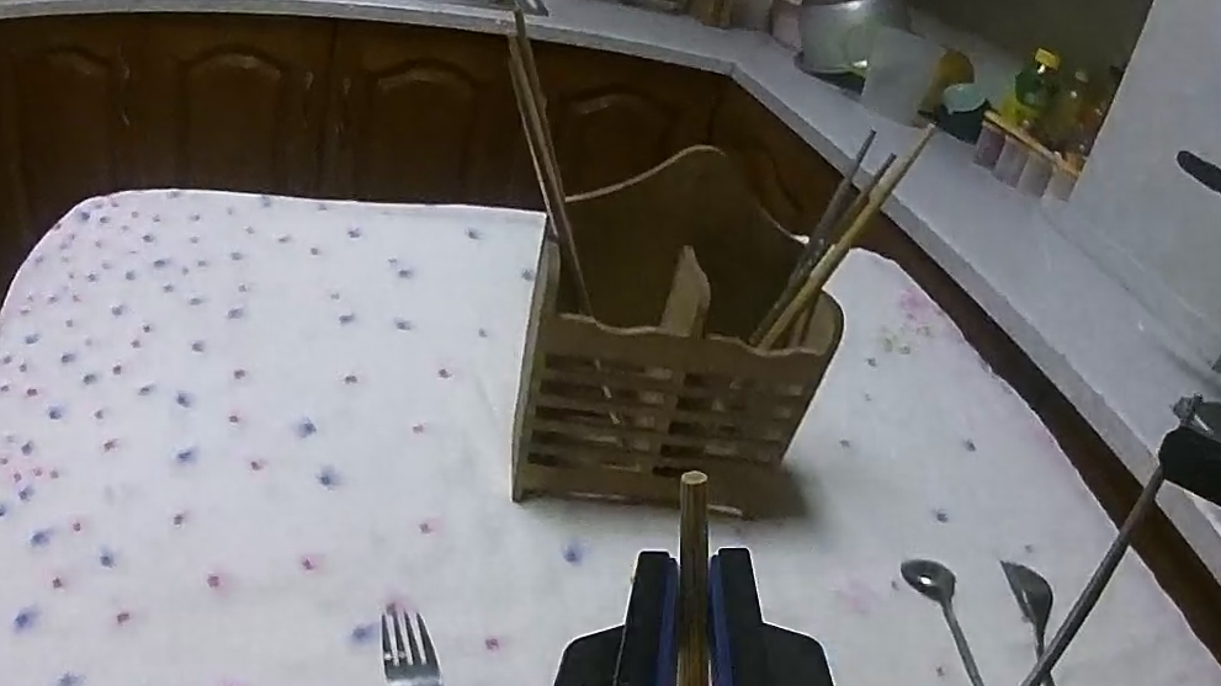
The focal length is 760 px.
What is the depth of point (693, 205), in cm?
38.3
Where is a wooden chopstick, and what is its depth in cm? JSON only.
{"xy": [888, 180], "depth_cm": 38.6}
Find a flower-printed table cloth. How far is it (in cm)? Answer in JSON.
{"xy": [231, 430], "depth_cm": 36.6}
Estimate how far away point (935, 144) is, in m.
1.22
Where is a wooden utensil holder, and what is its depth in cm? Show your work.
Pixel: (621, 402)
Edge pixels: (670, 503), (693, 147)
Size in the image = √((693 - 670)² + (503 - 147)²) = 357 px
Physical size ≈ 19.0 cm
Depth = focal length × physical size / size in the image = 760 × 19.0 / 357 = 40.4 cm
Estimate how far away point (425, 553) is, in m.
0.35
